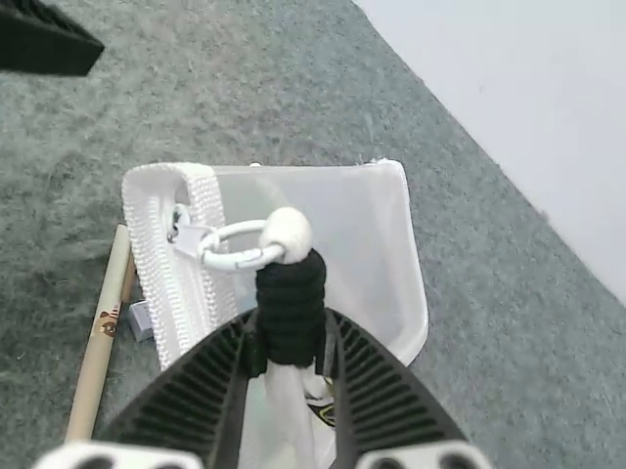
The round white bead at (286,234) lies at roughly 12.2 centimetres from the camera.
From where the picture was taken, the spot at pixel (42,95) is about 27.4 centimetres away.
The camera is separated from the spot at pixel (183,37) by 35.5 centimetres.
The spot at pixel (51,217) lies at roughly 24.4 centimetres from the camera.
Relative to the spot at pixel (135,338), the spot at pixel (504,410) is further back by 7.4 centimetres.
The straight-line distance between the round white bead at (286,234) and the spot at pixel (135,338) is 15.4 centimetres.
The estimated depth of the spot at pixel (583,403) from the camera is 34.6 centimetres.
